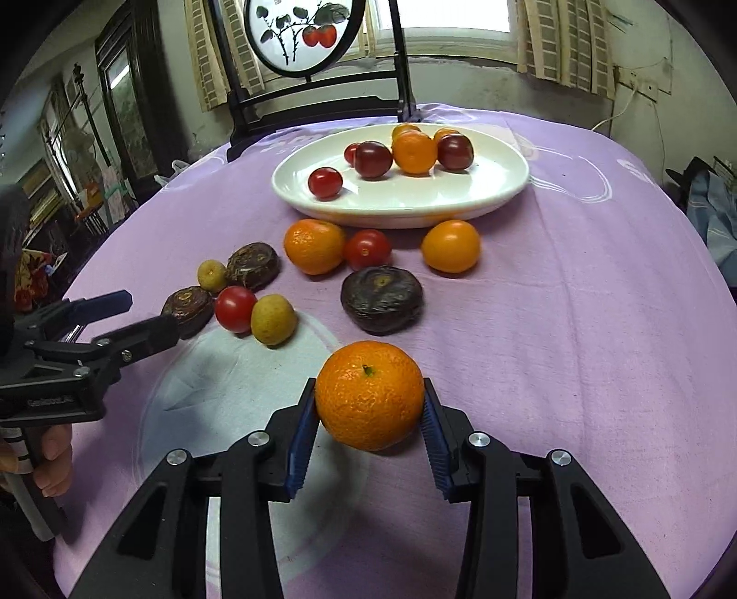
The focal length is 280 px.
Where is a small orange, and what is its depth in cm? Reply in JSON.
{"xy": [369, 387], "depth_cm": 9.5}
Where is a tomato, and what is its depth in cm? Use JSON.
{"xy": [234, 304], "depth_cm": 15.9}
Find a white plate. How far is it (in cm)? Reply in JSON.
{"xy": [469, 202], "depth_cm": 16.9}
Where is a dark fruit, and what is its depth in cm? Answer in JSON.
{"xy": [372, 163], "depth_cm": 25.1}
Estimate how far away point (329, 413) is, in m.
0.10
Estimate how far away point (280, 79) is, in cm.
85.1
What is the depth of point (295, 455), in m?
0.07
